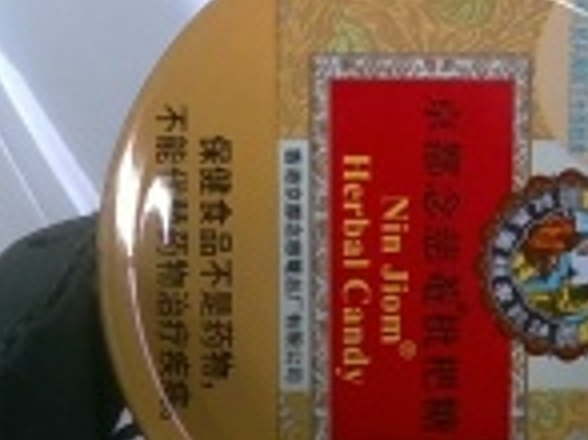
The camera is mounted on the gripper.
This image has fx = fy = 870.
**Question:** Measure the surface at [386, 22] to the surface at [510, 414], straight line. (Unit: centimetres) Answer in a sentence.
**Answer:** The distance separating the surface at [386, 22] and the surface at [510, 414] is roughly 4 cm.

**Question:** Say the depth of the surface at [146, 330]. (Unit: centimetres) Answer in a sentence.
**Answer:** In this image, the depth of the surface at [146, 330] is roughly 8 cm.

**Question:** Is the surface at [510, 10] at a shallower depth than the surface at [58, 114]? Write 1 for yes and 0 for no.
**Answer:** 1

**Question:** Kindly provide the distance between the surface at [58, 114] and the surface at [146, 330]. (Unit: centimetres) Answer in a sentence.
**Answer:** As the crow flies, the surface at [58, 114] to the surface at [146, 330] is 18 cm.

**Question:** Range to the surface at [510, 414] (centimetres)? Answer in a sentence.
**Answer:** Relative to the camera, the surface at [510, 414] sits at a depth of 8 cm.

**Question:** Judging from the image, how far is the surface at [194, 270] from the surface at [210, 370] (centimetres)? Answer in a sentence.
**Answer:** A string stretched from the surface at [194, 270] to the surface at [210, 370] would measure 1 cm.

**Question:** please estimate depth for the surface at [210, 370]
(Unit: centimetres) Answer in a sentence.
**Answer:** The depth at the surface at [210, 370] is 8 cm.

**Question:** Find the distance between the surface at [386, 22] and the camera. (Unit: centimetres) Answer in a sentence.
**Answer:** From where the picture was taken, the surface at [386, 22] is about 8 cm away.

